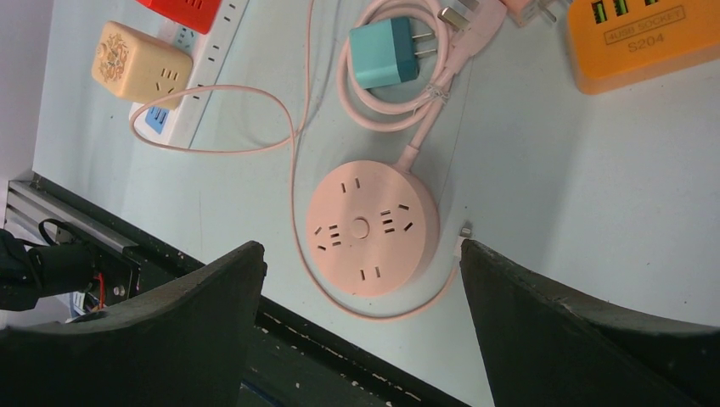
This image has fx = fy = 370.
Q1. gripper aperture needed for the teal plug cube located at (x=385, y=67)? Use centimeters.
A1. Around 4.3 centimeters.

